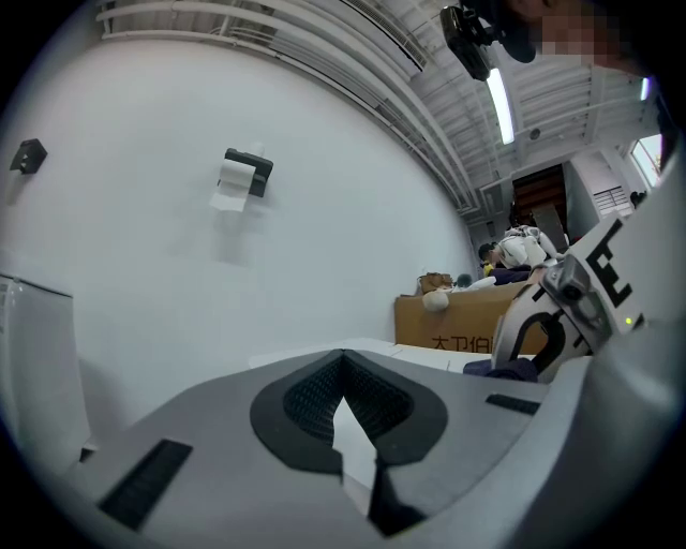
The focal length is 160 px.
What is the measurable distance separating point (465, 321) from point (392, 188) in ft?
3.238

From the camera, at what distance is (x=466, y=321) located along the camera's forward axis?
21.30 inches

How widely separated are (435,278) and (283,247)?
0.928 meters

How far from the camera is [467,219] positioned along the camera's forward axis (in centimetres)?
275.3

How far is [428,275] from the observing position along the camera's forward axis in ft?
3.346

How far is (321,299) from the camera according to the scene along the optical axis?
1.951ft

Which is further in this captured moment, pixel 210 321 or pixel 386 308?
pixel 386 308

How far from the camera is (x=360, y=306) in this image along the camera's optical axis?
709 mm

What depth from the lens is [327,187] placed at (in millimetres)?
703

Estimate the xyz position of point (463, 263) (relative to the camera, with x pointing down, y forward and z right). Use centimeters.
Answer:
(-14.2, 204.5, 176.0)

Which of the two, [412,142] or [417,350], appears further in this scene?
[412,142]

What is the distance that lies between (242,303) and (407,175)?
1.623 m

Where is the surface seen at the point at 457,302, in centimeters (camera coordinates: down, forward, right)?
(12.4, 58.2, 47.0)

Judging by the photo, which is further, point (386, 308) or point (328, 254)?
point (386, 308)

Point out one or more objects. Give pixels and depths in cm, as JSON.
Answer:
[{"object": "paper holder", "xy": [261, 168], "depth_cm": 45.2}]

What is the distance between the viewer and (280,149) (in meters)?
0.580

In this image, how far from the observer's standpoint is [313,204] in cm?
64.2

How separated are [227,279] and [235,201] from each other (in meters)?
0.238
